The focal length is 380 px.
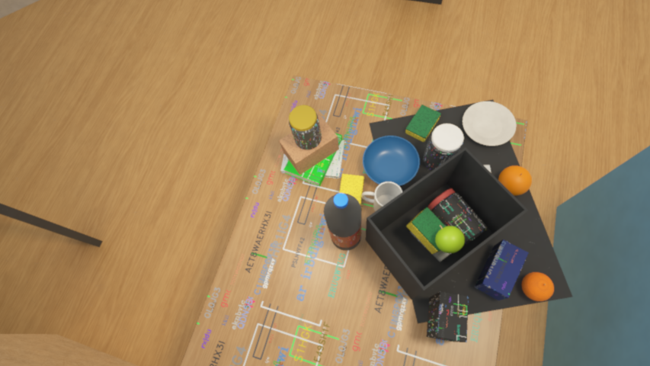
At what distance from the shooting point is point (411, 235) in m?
1.075

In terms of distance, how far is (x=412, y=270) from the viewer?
104.0 cm

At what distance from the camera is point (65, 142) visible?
204.8cm

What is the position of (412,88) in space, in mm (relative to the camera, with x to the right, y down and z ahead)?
(456, -490, 1979)

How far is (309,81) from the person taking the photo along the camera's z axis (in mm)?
1310

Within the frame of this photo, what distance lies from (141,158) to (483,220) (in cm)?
168.1

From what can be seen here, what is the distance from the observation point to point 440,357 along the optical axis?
958 millimetres

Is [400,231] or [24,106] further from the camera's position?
[24,106]

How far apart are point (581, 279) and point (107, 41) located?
2701mm

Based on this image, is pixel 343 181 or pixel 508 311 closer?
pixel 343 181

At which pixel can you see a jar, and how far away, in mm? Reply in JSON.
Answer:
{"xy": [305, 127], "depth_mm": 960}

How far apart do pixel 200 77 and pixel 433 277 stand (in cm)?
171.3

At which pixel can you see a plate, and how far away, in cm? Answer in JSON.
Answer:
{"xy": [489, 123], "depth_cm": 118.4}

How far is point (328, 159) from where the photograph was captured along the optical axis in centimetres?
114.4

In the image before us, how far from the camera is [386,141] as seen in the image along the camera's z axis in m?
1.166

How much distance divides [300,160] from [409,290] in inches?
17.64

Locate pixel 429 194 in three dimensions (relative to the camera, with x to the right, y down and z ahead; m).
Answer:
(0.299, 0.032, 1.091)

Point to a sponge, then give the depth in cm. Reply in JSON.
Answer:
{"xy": [423, 123], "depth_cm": 117.7}

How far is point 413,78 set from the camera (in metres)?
2.002

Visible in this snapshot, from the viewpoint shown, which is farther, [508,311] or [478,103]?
[508,311]
